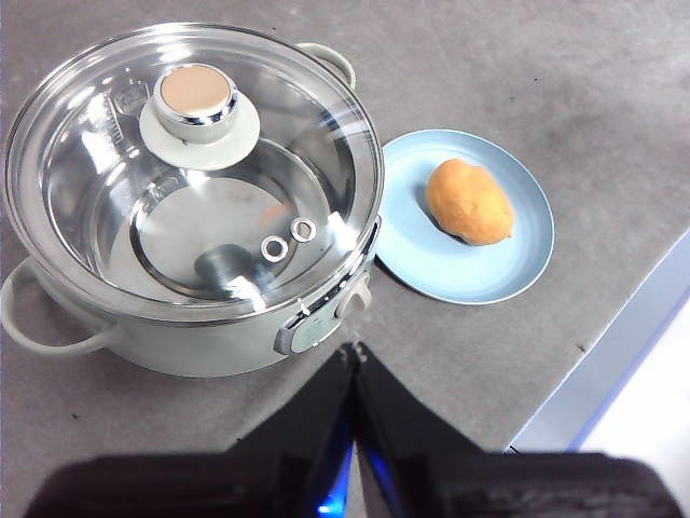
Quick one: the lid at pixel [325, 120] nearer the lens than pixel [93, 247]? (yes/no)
no
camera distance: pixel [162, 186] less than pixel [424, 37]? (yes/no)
yes
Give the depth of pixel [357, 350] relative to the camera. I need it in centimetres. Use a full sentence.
In this image, the depth of pixel [357, 350] is roughly 12.4 cm.
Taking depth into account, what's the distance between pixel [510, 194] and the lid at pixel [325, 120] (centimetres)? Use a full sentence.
The distance from pixel [510, 194] to the lid at pixel [325, 120] is 23.7 cm.
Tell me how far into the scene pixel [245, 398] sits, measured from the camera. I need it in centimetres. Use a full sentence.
Relative to the camera, pixel [245, 398] sits at a depth of 40.0 cm.
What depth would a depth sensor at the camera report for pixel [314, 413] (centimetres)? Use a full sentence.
The camera sees pixel [314, 413] at a depth of 9.1 cm.
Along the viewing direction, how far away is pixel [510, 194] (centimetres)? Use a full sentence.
Measured from the camera, pixel [510, 194] is 52.2 cm away.
